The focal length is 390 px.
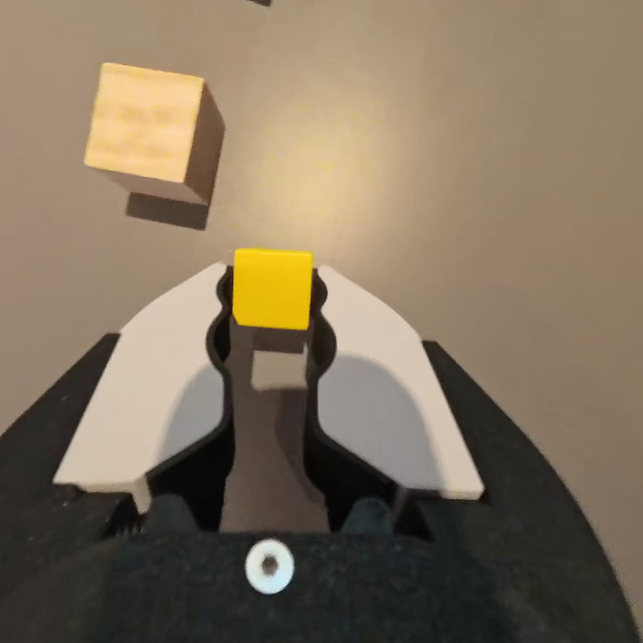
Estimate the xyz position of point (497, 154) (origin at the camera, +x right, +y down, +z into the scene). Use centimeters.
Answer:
(7.3, -7.3, 17.6)

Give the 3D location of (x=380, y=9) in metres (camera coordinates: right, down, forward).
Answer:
(0.024, -0.138, 0.169)

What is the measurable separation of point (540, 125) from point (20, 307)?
24.9 cm

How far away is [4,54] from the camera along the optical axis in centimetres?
16.0

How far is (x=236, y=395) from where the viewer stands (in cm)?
17.7

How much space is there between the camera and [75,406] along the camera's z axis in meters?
0.070

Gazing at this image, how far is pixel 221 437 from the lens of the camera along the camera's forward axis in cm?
7.0

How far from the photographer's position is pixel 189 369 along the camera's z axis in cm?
8.1

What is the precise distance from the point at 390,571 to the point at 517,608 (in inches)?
0.59

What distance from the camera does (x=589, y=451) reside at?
18.7 centimetres

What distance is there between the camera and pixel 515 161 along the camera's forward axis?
0.176 m

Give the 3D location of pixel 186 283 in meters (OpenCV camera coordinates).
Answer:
(-0.040, -0.011, 0.108)

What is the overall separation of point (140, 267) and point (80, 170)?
5.4 centimetres

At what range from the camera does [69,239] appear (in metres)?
0.168

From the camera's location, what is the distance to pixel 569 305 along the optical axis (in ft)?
0.597
